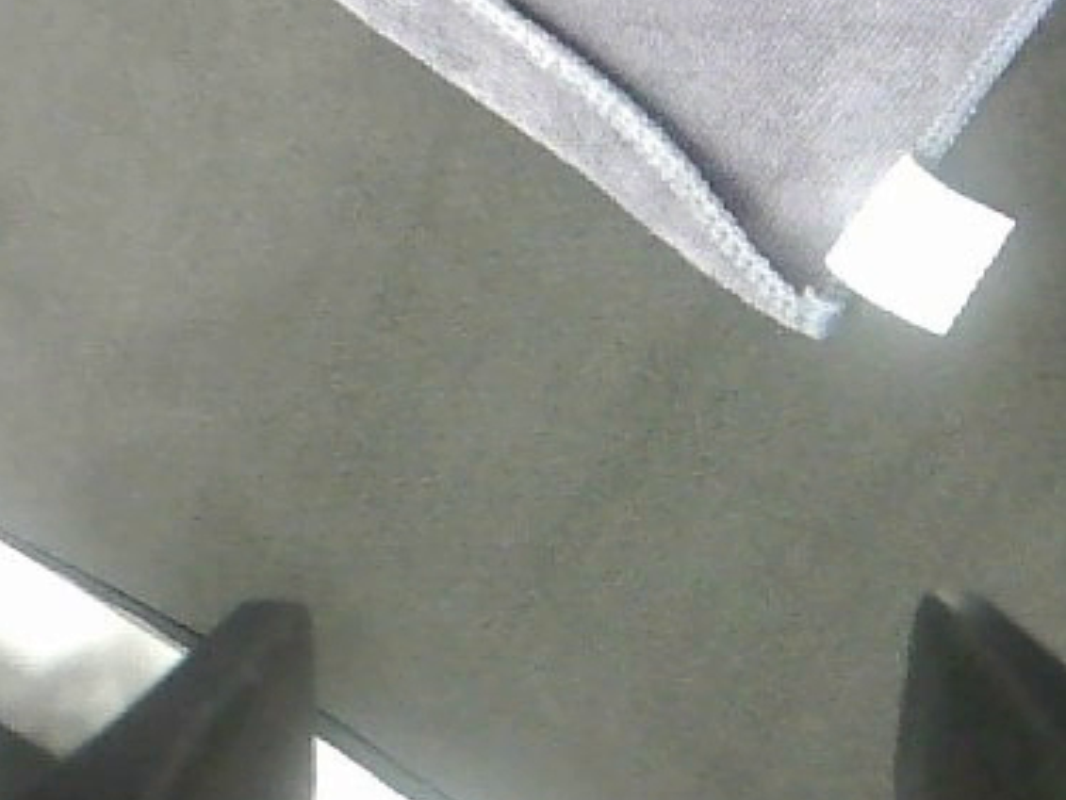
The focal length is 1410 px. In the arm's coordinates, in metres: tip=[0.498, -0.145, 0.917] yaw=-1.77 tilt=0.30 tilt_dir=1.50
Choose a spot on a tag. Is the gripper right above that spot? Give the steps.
Tag: pixel (920, 247)
Spot straight below the gripper: (840, 174)
Offset right in the image ≈ 0.016 m
Offset up in the image ≈ -0.012 m
Image right, in the arm's axes = (cos(yaw), sin(yaw)) = (cos(-1.77), sin(-1.77)) = (-0.198, -0.980)
Image up, in the arm's axes = (-sin(yaw), cos(yaw)) = (0.980, -0.198)
Move = offset right · image right + offset up · image up = 0.016 · (-0.198, -0.980) + (-0.012) · (0.980, -0.198) = (-0.015, -0.013) m
Target = tip + move = (0.498, -0.145) + (-0.015, -0.013) = (0.483, -0.158) m
Distance to move = √((-0.015)² + (-0.013)²) = 0.01985 m
Lined up (within 0.02 m)? 0.01985 < 0.02, so yes
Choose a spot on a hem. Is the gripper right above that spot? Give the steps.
Hem: pixel (581, 97)
Spot straight below the gripper: (840, 174)
Offset right in the image ≈ -0.051 m
Offset up in the image ≈ 0.011 m
Image right, in the arm's axes = (cos(yaw), sin(yaw)) = (cos(-1.77), sin(-1.77)) = (-0.198, -0.980)
Image up, in the arm's axes = (-sin(yaw), cos(yaw)) = (0.980, -0.198)
Move = offset right · image right + offset up · image up = -0.051 · (-0.198, -0.980) + 0.011 · (0.980, -0.198) = (0.021, 0.048) m
Target = tip + move = (0.498, -0.145) + (0.021, 0.048) = (0.519, -0.097) m
Distance to move = √(0.021² + 0.048²) = 0.052 m
Lined up (within 0.02 m)? 0.052 ≥ 0.02, so no
